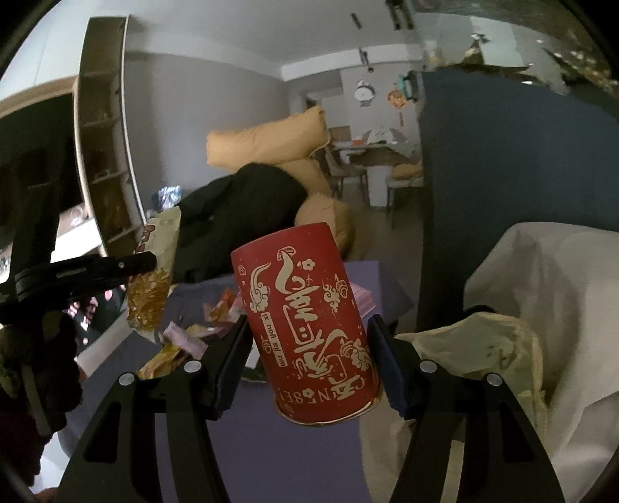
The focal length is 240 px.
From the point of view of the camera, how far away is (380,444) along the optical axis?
0.160 meters

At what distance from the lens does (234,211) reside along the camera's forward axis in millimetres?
788

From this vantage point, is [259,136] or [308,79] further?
[308,79]

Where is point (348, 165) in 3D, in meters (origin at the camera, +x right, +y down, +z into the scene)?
(0.542, -1.331, 3.140)

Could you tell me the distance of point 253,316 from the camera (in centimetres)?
9.9

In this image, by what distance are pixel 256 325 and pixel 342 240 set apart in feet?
1.787

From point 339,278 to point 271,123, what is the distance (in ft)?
4.066

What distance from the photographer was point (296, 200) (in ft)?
2.760

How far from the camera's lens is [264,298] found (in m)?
0.095

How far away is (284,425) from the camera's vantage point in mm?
214

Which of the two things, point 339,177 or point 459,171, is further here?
point 339,177

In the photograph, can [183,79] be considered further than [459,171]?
Yes

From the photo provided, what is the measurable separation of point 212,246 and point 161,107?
228.4 centimetres

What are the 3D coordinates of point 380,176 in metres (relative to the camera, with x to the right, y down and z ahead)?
(0.837, -0.982, 2.612)

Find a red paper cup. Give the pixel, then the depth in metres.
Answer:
(306, 317), 0.091 metres

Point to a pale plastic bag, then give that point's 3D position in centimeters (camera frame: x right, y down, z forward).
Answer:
(495, 344), at (25.9, 11.7, 24.4)

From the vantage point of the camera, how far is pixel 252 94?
9.932 ft

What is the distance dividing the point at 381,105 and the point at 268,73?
2078 mm

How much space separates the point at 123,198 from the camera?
1.528 metres
